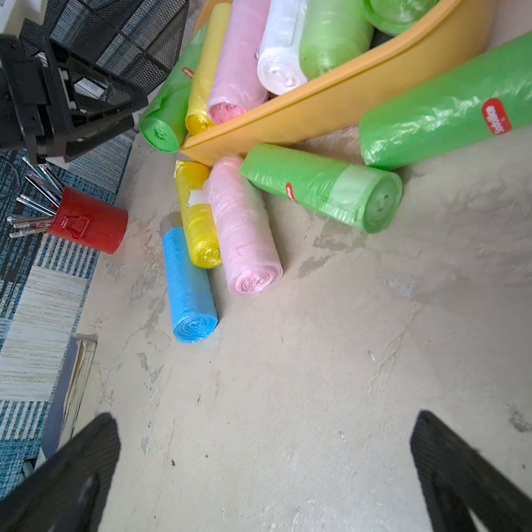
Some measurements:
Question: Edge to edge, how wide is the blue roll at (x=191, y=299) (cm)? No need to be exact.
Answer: 4 cm.

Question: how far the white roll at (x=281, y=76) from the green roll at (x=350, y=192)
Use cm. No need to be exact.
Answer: 12 cm.

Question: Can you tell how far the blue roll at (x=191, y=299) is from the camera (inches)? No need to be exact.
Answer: 12 in.

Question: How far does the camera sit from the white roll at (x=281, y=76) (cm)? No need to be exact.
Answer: 25 cm.

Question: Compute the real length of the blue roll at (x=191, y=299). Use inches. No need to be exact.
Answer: 5 in.

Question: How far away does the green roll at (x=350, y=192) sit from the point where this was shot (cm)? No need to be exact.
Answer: 21 cm.

